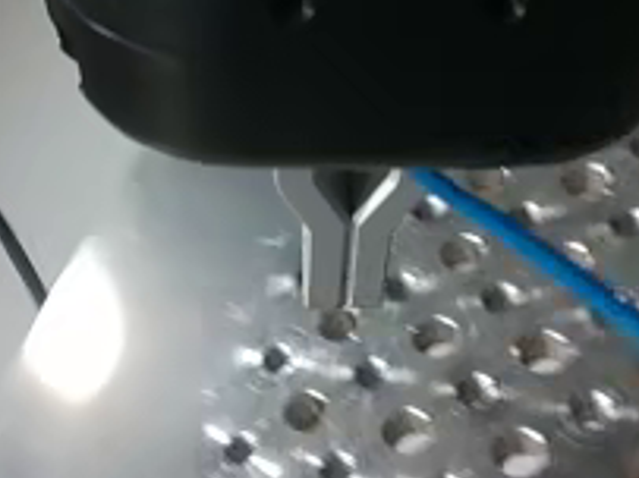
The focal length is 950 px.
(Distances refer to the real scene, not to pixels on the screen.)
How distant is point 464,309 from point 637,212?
0.038m

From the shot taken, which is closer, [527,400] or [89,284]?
[527,400]

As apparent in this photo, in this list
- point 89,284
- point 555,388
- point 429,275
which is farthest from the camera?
point 89,284

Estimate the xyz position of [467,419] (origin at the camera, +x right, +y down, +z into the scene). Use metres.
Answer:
(0.026, 0.032, 0.171)

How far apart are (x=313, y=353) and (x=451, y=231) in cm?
3.8

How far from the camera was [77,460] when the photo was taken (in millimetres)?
189

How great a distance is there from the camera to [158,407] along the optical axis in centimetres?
19.2

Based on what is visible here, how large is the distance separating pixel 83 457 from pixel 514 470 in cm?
8.5

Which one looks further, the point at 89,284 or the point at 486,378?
the point at 89,284

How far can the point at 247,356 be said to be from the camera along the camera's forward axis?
7.59 inches

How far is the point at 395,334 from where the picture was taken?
0.610 ft

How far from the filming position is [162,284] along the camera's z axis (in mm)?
211

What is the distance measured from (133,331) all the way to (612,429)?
100 mm

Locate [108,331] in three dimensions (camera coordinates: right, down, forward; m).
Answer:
(-0.046, 0.020, 0.208)

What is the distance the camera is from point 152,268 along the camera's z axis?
215 millimetres

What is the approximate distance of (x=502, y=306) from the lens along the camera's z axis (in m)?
0.183

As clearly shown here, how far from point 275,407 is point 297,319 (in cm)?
2.0

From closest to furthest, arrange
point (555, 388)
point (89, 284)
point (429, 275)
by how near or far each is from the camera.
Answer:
point (555, 388)
point (429, 275)
point (89, 284)

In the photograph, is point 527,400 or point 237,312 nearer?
point 527,400

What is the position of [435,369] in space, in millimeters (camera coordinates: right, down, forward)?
(22, 24, 179)

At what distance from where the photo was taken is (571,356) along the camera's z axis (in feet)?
0.566

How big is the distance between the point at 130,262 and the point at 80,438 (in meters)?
0.044

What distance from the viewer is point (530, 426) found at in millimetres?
167
